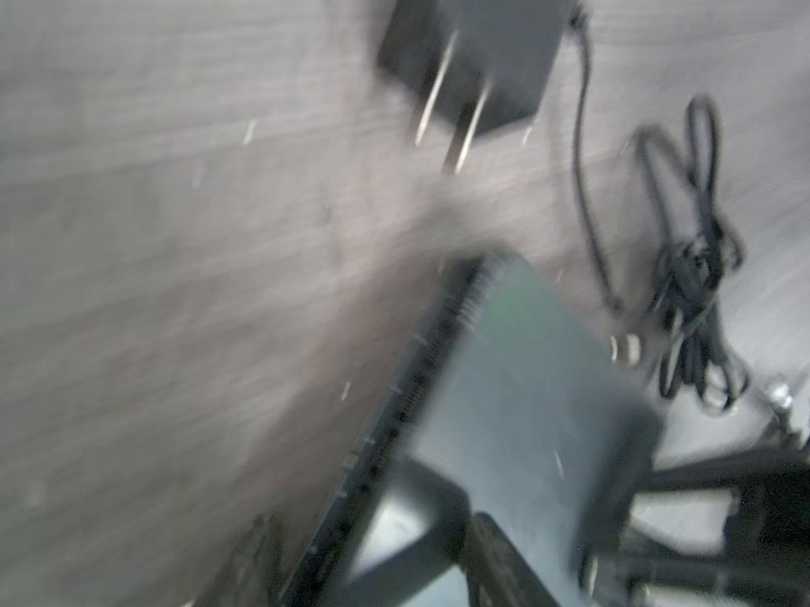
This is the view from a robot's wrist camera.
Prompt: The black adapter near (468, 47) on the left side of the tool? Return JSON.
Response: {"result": false}

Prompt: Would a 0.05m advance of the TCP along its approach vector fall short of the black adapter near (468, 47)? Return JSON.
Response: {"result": false}

